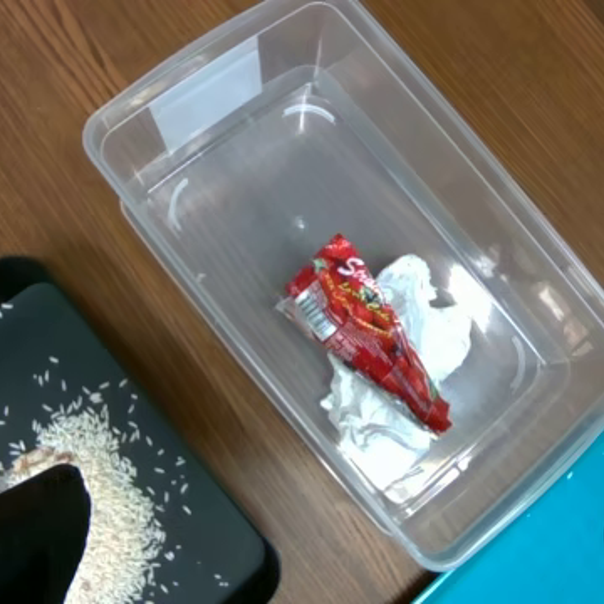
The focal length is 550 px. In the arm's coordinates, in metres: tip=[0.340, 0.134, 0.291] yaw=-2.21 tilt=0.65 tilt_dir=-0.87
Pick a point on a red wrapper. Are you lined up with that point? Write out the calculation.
Red wrapper: at (336, 304)
Spot straight below the gripper: (276, 424)
Offset right in the image ≈ 0.031 m
Offset up in the image ≈ 0.075 m
Image right, in the arm's axes = (cos(yaw), sin(yaw)) = (cos(-2.21), sin(-2.21)) = (-0.597, -0.803)
Image up, in the arm's axes = (-sin(yaw), cos(yaw)) = (0.803, -0.597)
Move = offset right × image right + offset up × image up = 0.031 × (-0.597, -0.803) + 0.075 × (0.803, -0.597) = (0.042, -0.070) m
Target = tip + move = (0.340, 0.134) + (0.042, -0.070) = (0.382, 0.064) m
Length of the move = √(0.042² + (-0.070)²) = 0.082 m
Lined up (within 0.02 m)? 0.082 ≥ 0.02, so no
